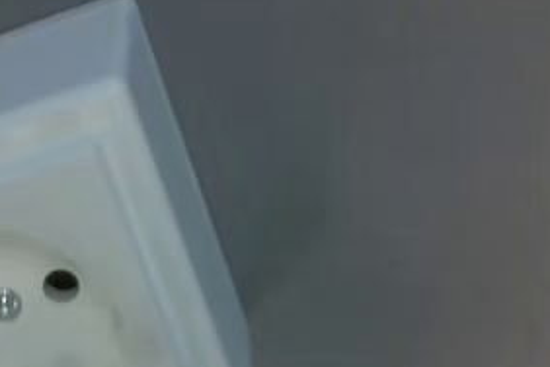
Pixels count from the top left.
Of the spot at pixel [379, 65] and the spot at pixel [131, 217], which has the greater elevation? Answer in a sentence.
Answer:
The spot at pixel [131, 217] is higher.
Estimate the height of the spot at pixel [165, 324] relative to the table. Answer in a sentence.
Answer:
It's 5.3 cm up.
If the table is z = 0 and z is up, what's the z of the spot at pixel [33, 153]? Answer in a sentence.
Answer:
It's 5.3 cm up.
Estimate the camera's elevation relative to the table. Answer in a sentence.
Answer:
It's 19.0 cm up.
